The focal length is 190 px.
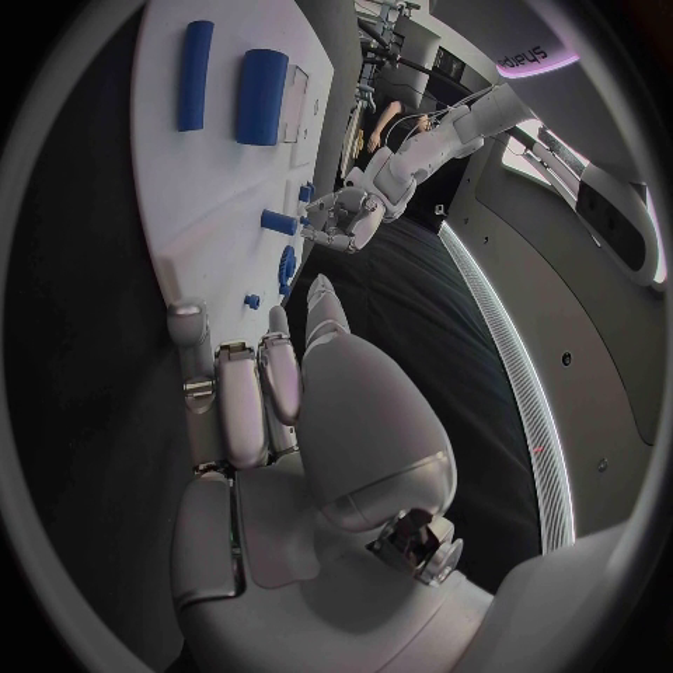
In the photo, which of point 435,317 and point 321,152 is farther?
point 435,317

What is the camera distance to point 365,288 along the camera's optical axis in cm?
118.6

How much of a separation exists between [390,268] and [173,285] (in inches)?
62.93

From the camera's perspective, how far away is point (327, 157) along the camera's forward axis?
0.44 meters

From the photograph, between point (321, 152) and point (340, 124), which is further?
point (340, 124)

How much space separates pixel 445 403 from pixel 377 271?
899 millimetres

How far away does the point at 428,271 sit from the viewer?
1.84 m

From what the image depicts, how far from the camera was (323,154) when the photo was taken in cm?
38.8

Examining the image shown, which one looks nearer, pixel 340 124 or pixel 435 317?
pixel 340 124

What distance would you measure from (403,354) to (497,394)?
83.4cm

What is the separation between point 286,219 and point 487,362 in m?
1.64

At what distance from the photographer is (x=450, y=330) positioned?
4.150 feet

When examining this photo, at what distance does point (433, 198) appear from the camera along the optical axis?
9.685 feet

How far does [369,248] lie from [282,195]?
151.4 cm

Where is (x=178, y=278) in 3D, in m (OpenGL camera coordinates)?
(-0.092, 0.028, -0.089)

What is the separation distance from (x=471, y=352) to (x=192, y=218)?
1.58m

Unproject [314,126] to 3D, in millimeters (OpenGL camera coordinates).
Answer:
(-31, 290, -249)

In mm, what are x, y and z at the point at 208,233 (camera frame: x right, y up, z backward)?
(-85, 56, -106)

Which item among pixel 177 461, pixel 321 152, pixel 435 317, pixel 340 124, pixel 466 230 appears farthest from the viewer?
pixel 466 230

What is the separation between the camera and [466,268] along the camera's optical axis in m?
2.26

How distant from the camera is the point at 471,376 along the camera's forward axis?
102.9cm

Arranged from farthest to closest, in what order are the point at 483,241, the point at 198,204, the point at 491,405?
the point at 483,241, the point at 491,405, the point at 198,204

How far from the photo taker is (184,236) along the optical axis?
0.09m
